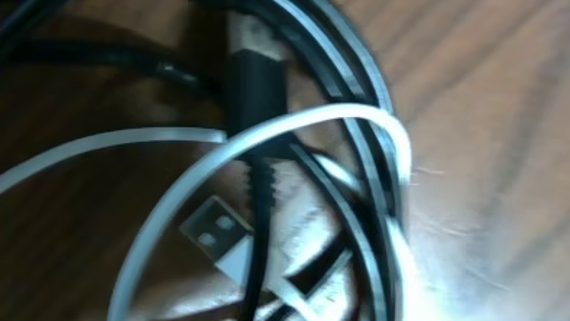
Operator: Compare point (25, 313) with point (517, 81): which one is closer to the camera? Answer in JSON.
Robot: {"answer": "point (25, 313)"}
Operator: Which is nearest the camera out of point (355, 81) and point (527, 114)? Answer in JSON.
Robot: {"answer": "point (355, 81)"}
Operator: What distance separates point (352, 185) from the camera, in cm? Answer in JSON.
Robot: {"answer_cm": 12.3}
Operator: Please tell me the depth of point (457, 86) as seen from the camera. In cm, please. Answer in JSON.
Robot: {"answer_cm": 13.2}
Operator: Please compute the straight-line distance between point (346, 226) and point (517, 81). In cm, please. Answer in JSON.
Robot: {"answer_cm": 6.7}
Operator: How far is point (346, 226) from where the picture was taken, in cm? Answer in JSON.
Robot: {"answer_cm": 12.3}
Operator: how far between point (352, 185) and point (457, 86)
In cm, please. Answer in JSON.
Robot: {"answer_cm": 4.2}
